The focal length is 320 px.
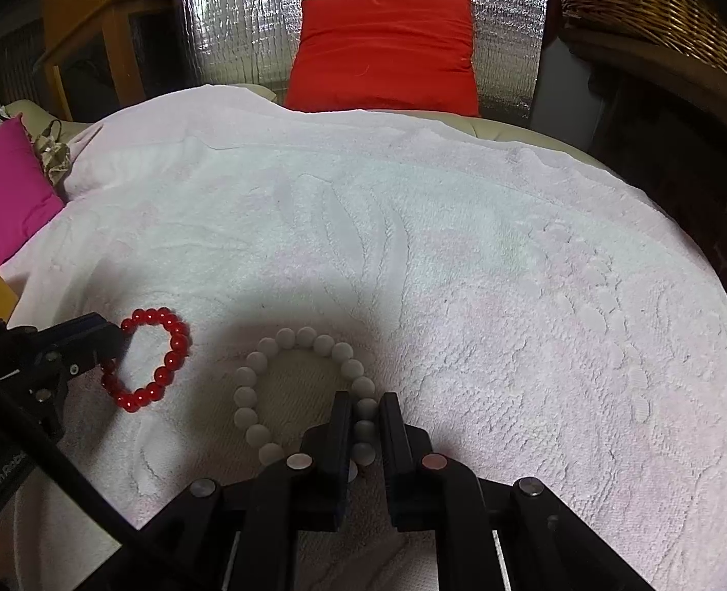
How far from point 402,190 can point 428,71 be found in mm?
474

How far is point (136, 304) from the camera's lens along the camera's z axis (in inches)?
6.69

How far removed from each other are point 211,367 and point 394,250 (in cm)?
12.4

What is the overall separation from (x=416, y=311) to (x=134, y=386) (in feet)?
0.515

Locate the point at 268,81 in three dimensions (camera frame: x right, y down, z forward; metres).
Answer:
(-0.276, -0.638, 0.742)

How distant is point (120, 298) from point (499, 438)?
24.7 centimetres

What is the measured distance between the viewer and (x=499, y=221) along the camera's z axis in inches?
8.41

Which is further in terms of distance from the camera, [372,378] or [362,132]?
[362,132]

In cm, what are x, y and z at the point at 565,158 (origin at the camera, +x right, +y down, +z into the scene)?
(26.0, -18.2, 31.8)

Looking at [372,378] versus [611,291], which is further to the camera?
[611,291]

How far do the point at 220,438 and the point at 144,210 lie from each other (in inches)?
10.48

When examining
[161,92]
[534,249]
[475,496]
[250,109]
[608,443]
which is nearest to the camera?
[475,496]

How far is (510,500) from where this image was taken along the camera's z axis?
62 millimetres

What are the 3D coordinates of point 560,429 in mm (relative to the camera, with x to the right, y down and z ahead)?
(95, 62, 119)

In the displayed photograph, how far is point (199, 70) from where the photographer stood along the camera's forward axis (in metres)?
0.696

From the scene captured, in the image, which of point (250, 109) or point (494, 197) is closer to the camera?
point (494, 197)

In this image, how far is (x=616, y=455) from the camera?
0.348 ft

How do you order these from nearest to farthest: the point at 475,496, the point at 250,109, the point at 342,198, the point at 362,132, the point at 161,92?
the point at 475,496 → the point at 342,198 → the point at 362,132 → the point at 250,109 → the point at 161,92

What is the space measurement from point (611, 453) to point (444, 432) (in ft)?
0.317

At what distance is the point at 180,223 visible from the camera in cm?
23.1

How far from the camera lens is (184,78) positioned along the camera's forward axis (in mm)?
702

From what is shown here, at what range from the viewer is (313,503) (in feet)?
0.214

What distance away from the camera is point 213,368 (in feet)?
0.454
